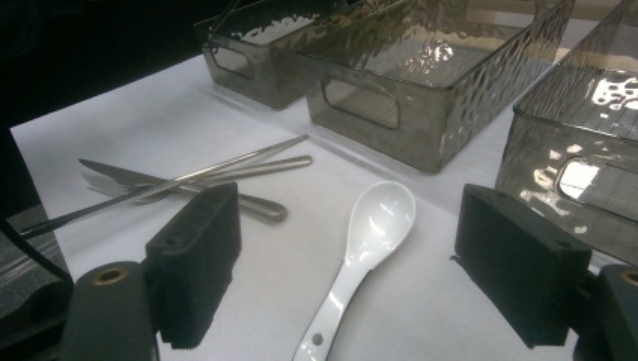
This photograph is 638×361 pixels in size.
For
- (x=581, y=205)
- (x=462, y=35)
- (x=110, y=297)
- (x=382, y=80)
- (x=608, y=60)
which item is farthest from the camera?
(x=462, y=35)

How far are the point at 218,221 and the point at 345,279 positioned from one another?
130mm

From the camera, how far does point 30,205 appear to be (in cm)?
132.2

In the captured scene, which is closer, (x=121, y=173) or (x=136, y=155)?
(x=121, y=173)

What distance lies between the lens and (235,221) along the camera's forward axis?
0.091 meters

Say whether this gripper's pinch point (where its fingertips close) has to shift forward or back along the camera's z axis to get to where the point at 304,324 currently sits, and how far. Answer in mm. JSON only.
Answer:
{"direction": "forward", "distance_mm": 77}

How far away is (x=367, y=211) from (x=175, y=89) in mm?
358

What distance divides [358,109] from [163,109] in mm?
274

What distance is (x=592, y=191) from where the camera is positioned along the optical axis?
0.179 metres

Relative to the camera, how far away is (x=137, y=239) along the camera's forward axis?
0.255 meters

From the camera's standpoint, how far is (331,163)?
0.295 metres

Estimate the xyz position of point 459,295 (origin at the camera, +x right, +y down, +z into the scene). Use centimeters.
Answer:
(8.2, 6.7, 19.0)

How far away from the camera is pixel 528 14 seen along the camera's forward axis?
1.222 ft

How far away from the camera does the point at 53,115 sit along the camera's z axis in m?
0.448

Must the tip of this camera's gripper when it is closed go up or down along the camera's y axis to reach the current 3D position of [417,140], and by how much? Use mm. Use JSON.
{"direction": "up", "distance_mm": 38}

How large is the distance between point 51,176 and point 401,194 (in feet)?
1.160

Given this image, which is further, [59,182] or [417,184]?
[59,182]

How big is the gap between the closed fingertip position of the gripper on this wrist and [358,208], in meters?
0.126

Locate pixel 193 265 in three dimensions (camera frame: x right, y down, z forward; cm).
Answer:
(-2.5, 1.7, 6.6)

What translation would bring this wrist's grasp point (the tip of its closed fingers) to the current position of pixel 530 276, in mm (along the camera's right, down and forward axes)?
(39, 15, -39)

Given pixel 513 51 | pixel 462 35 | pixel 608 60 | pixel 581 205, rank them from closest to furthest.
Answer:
pixel 581 205
pixel 513 51
pixel 608 60
pixel 462 35

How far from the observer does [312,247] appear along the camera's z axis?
22.9 cm

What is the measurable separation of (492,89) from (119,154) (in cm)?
37.4

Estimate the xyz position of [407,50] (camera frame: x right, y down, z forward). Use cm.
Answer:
(11.4, -16.9, 42.2)

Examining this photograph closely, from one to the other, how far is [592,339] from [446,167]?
219 mm

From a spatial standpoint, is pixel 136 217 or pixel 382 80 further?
pixel 136 217

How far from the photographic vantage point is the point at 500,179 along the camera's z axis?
0.219 m
